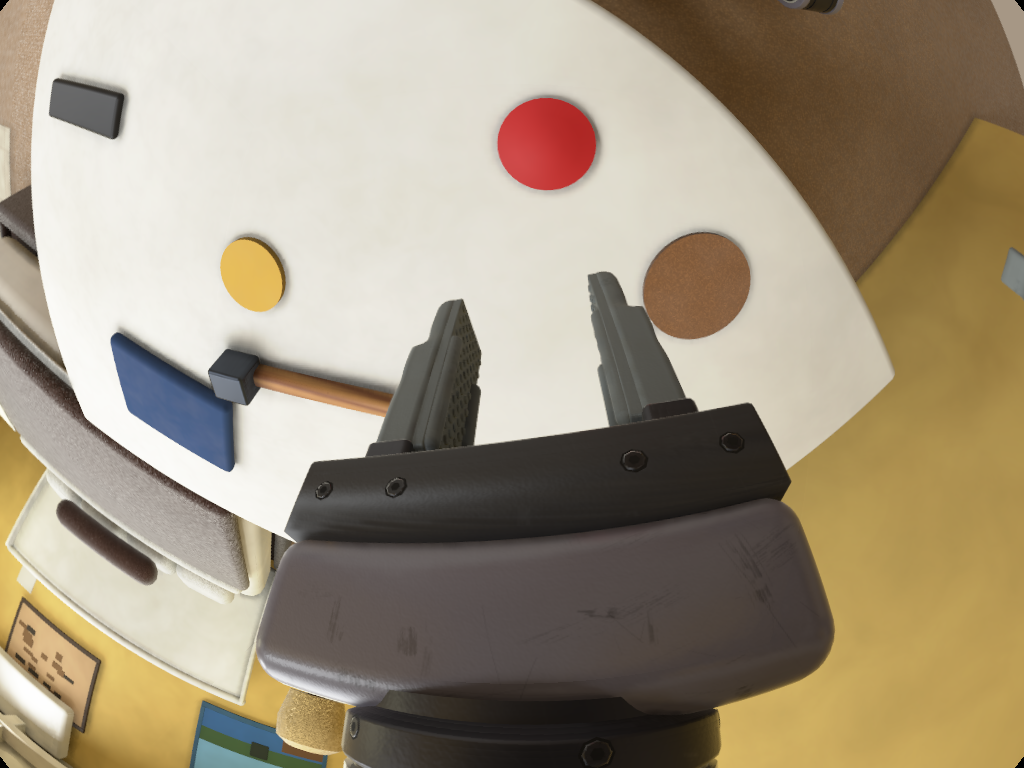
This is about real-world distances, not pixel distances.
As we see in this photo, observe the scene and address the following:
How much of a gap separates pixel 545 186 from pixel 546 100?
74 millimetres

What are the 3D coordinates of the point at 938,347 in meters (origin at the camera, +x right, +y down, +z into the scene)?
(1.307, -0.112, 0.633)

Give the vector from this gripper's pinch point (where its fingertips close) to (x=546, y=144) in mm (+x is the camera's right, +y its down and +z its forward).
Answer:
(20, -162, 109)

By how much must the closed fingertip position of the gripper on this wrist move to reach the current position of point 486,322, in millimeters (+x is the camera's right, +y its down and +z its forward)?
(-34, -35, 233)

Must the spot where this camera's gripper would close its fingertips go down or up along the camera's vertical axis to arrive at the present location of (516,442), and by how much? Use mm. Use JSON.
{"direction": "down", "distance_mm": 38}

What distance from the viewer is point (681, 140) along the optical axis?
0.255 meters

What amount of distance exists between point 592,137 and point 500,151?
0.247 ft

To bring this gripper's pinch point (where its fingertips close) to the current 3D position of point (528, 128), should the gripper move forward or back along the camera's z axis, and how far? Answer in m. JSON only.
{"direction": "forward", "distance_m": 0.102}

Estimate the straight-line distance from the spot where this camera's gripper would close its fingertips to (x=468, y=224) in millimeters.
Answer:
207

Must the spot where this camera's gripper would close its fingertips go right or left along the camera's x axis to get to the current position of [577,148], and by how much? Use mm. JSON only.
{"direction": "right", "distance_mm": 45}

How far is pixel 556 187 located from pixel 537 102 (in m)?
0.075

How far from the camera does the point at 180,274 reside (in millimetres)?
338

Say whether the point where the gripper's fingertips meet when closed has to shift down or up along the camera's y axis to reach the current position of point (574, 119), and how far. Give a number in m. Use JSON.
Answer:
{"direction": "up", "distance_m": 0.181}

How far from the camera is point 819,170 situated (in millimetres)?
777

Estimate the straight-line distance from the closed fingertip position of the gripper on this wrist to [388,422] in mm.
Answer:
77

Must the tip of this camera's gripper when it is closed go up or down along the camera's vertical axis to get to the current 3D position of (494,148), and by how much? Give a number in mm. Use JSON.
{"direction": "up", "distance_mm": 166}

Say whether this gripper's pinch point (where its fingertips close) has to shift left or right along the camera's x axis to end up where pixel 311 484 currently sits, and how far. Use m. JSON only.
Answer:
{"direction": "left", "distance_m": 0.051}

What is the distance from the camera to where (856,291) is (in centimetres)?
32.3

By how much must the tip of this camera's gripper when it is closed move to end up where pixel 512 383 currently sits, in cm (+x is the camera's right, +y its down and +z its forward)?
(-0.7, 2.7, 28.5)

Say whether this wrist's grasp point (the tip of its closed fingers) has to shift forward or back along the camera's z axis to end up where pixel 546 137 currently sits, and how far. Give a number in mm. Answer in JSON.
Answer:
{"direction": "forward", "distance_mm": 105}
